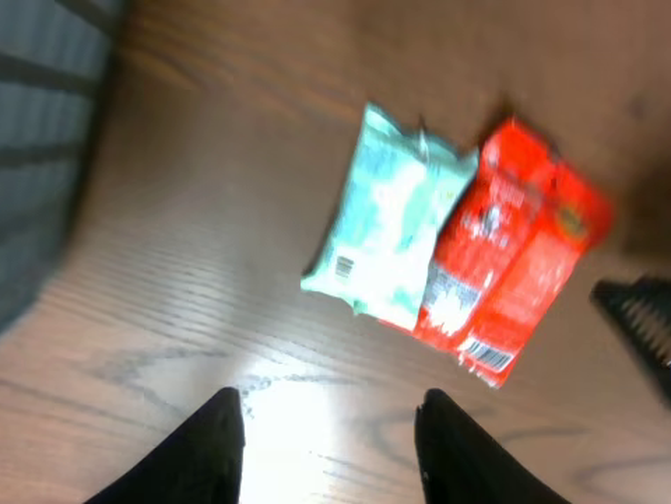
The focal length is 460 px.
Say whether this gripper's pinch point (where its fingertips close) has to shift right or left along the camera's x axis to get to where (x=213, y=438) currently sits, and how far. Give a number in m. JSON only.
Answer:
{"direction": "left", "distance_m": 0.018}

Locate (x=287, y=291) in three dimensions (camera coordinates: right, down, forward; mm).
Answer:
(-36, 30, 340)

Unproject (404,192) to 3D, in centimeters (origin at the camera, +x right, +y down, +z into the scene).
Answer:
(4.5, -3.9, 30.0)

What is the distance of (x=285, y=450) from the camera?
370 millimetres

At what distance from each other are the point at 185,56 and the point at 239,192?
96mm

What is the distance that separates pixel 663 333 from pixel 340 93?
0.244 meters

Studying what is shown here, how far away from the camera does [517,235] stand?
302 mm

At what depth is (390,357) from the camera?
0.358 m

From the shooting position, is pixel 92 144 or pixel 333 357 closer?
pixel 92 144

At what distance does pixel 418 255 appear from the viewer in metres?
0.309

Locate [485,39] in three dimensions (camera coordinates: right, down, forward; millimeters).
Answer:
(102, -144, 309)

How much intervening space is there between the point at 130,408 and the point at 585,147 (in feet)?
1.299

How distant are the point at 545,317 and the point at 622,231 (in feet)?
0.283

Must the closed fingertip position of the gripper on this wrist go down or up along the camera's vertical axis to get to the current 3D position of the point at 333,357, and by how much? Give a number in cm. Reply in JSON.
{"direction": "down", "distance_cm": 4.9}

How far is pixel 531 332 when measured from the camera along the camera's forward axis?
1.076ft

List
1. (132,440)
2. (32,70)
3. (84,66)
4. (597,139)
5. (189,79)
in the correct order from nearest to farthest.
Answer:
(32,70), (84,66), (189,79), (597,139), (132,440)

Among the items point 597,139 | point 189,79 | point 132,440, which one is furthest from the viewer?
point 132,440

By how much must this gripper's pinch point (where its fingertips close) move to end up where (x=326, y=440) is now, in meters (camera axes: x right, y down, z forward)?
(-0.005, 0.120, 0.275)

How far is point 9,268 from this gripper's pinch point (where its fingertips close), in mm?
209

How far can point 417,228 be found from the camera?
304 mm

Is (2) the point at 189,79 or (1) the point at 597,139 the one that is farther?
(1) the point at 597,139

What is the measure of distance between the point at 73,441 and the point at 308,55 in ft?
1.133

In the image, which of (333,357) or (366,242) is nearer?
(366,242)

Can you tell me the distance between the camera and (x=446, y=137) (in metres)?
0.322

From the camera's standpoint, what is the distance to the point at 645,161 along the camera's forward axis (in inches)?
13.25

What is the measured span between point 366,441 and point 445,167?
0.228 m

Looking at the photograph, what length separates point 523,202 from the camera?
0.301m
